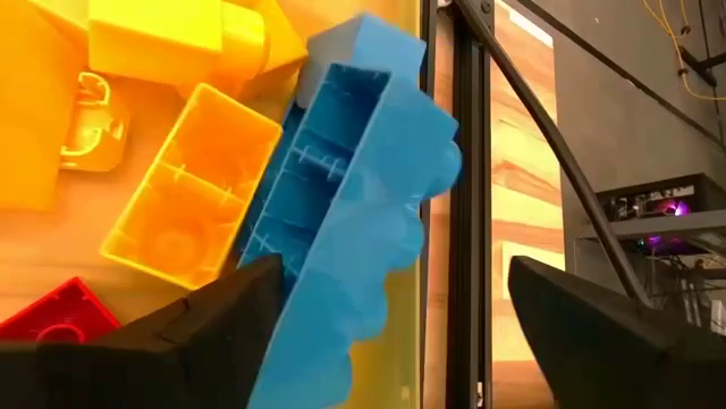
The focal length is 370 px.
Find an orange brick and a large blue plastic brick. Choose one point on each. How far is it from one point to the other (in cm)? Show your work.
Orange brick: at (194, 186), depth ≈ 12.2 cm
Large blue plastic brick: at (353, 216), depth ≈ 10.1 cm
Difference across the image ≈ 5.4 cm
Depth difference = 12.2 - 10.1 = 2.1 cm
Straight-line distance = sqrt(difference across the image^2 + depth difference^2) = sqrt(5.4^2 + 2.1^2) = 5.8 cm
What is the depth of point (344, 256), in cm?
10.3
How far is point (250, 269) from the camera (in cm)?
9.2
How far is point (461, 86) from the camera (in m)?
0.28
